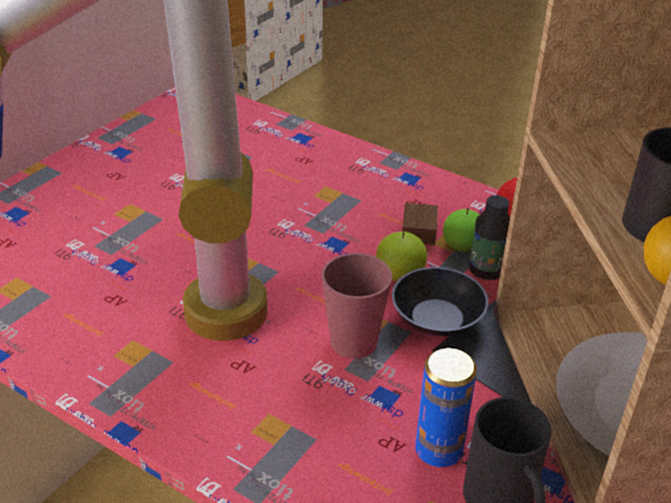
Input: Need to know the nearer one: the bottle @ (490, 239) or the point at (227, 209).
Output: point at (227, 209)
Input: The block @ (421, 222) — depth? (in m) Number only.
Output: 1.249
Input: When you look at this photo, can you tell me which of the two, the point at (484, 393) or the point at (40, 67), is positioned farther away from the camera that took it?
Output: point at (40, 67)
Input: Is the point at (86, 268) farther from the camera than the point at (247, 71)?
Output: No
